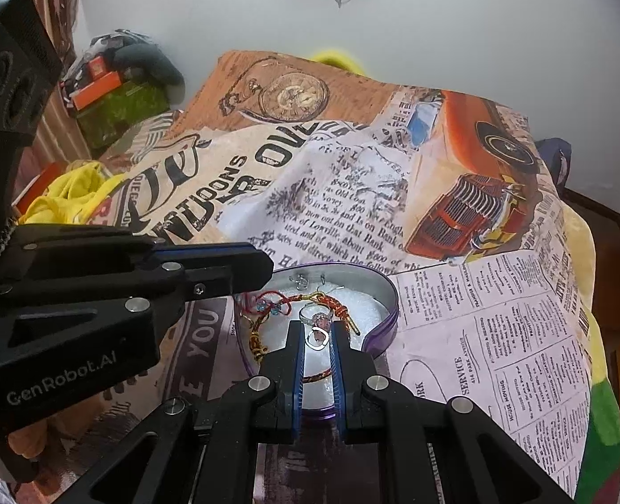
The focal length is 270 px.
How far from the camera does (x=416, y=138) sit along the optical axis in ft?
1.443

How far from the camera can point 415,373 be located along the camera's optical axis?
0.148 metres

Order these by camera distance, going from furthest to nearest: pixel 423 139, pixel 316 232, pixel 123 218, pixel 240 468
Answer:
pixel 423 139, pixel 123 218, pixel 316 232, pixel 240 468

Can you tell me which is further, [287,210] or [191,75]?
[191,75]

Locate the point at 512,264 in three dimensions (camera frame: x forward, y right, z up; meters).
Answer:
(0.190, 0.174, -0.009)

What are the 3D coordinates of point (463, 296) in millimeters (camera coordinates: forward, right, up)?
(181, 114, -32)

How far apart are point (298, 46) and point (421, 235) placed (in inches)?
50.47

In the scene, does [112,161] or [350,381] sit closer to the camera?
[350,381]

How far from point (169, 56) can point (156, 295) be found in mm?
1792

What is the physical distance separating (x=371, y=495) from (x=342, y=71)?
32.37 inches

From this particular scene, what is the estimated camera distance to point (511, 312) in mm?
162

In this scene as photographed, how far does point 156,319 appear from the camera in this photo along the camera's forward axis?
63 mm

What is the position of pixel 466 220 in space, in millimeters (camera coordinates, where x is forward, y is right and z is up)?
(231, 149, 31)

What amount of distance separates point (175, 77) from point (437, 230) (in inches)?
66.66

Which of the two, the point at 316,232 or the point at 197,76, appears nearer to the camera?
the point at 316,232

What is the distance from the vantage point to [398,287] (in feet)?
0.639

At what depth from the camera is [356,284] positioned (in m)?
0.175

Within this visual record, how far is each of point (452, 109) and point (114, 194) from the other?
2.088ft

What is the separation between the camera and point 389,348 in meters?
0.164

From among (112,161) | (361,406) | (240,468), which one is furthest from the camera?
(112,161)

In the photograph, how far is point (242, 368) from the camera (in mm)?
162

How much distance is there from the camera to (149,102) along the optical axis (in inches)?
48.71

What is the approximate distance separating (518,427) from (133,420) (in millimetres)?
231
